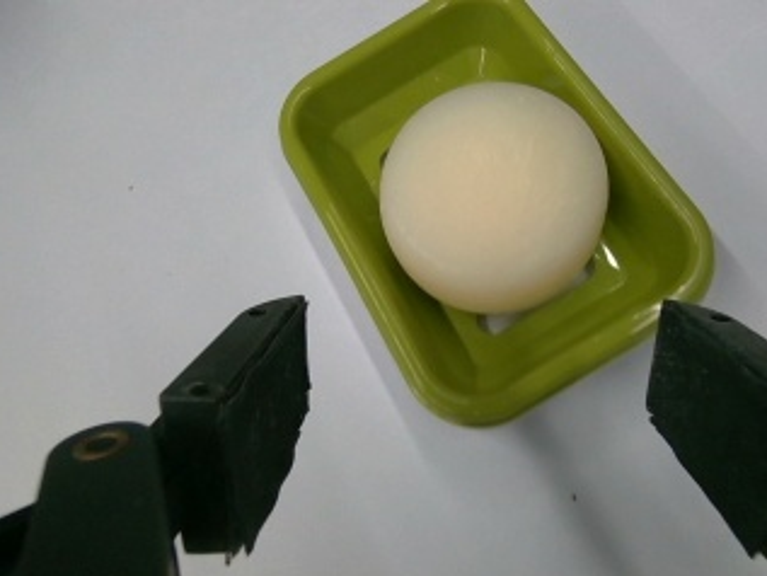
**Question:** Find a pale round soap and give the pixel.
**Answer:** column 494, row 192

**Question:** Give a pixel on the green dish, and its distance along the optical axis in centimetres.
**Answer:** column 671, row 248, 15.1 centimetres

